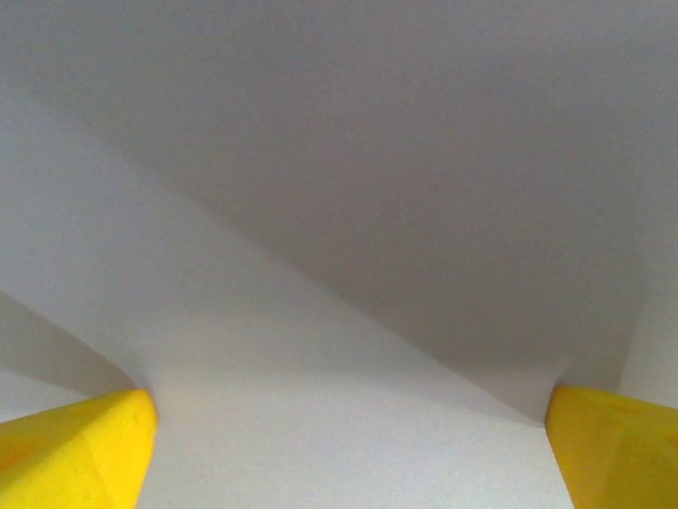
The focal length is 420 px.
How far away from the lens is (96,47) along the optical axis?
0.064m

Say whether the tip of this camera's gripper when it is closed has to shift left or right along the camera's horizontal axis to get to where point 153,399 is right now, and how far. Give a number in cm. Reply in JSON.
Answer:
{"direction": "left", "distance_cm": 4.4}

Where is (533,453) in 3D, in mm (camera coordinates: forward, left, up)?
(98, -45, -47)

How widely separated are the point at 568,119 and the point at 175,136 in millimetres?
64

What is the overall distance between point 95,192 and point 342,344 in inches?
2.15

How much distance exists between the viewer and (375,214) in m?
0.074

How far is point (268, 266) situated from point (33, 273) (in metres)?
0.048

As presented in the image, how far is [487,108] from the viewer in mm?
66

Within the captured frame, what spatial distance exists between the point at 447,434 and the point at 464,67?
0.078 meters

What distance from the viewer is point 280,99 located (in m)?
0.066

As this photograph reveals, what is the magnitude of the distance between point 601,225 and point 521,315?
0.022 metres

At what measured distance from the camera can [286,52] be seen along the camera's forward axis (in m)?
0.063

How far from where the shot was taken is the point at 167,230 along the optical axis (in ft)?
0.252

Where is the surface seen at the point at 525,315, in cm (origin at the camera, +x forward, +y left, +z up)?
(8.2, -3.6, -1.2)

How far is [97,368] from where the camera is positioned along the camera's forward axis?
0.301 feet

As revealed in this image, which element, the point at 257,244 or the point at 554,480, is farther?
the point at 554,480

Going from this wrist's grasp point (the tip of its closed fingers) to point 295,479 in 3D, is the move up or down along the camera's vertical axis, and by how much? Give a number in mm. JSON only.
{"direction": "down", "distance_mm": 22}

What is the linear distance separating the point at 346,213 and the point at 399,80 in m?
0.024

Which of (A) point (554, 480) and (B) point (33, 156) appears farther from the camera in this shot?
(A) point (554, 480)

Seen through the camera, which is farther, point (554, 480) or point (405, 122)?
point (554, 480)

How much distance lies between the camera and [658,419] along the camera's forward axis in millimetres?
72

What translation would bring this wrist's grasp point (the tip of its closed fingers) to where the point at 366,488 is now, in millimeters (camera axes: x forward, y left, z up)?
(12, -4, -24)

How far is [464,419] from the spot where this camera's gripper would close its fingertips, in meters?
0.026

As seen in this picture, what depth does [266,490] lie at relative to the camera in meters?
0.107

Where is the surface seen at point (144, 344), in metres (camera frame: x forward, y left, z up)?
(0.088, 0.043, -0.019)
